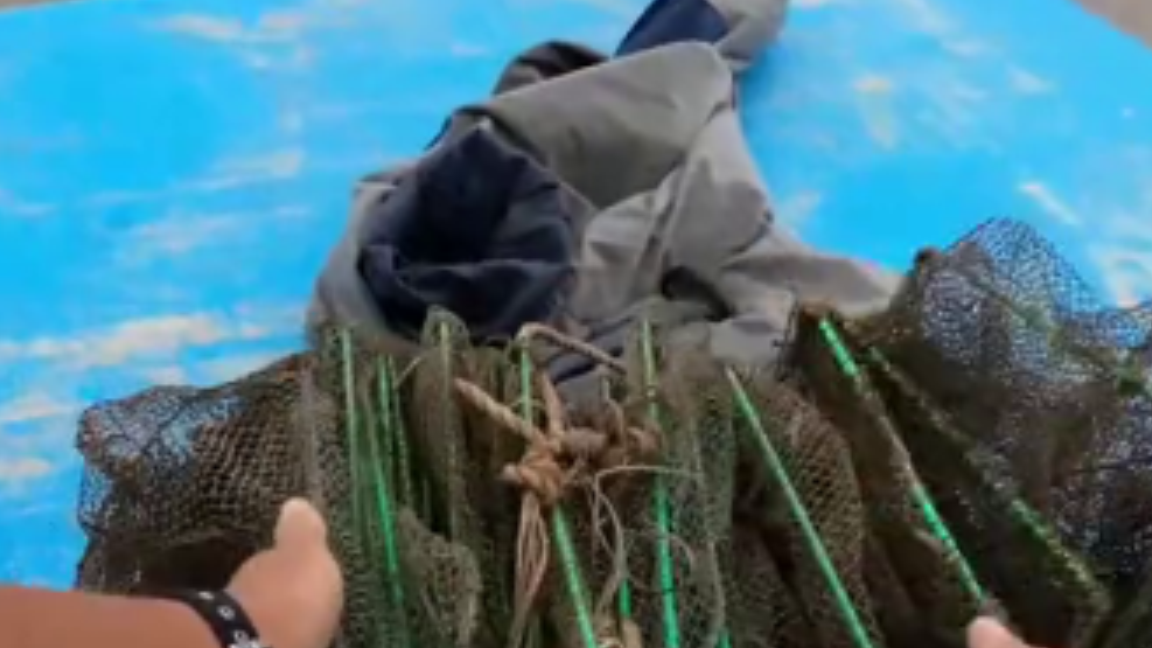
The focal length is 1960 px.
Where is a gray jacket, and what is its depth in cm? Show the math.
Position in the image: (604, 197)
Opposite edges: (323, 274), (751, 155)
Size in pixels = sqrt((751 - 323)^2 + (274 - 155)^2) = 444 px
True size: about 28.3 cm
Depth = focal length * true size / size in pixels = 1960 * 28.3 / 444 = 124.9 cm
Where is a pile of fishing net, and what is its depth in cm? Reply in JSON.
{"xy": [670, 646], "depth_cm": 83.6}
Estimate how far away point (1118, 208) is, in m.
1.420
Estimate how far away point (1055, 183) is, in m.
1.435
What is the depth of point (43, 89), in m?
1.477
